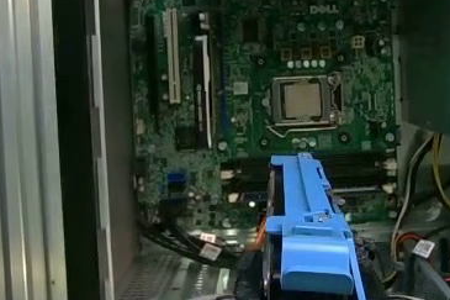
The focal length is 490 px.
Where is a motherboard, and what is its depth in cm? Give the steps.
Position in the image: (253, 68)
Edges: (134, 97), (394, 87)
Apparent size = √((394 - 134)² + (97 - 87)²) = 260 px
Real size ≈ 24.2 cm
Distance from the camera = focal length × real size / apparent size = 490 × 24.2 / 260 = 45.6 cm
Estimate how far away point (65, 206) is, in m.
0.295
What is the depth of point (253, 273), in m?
0.132
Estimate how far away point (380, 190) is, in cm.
45.3
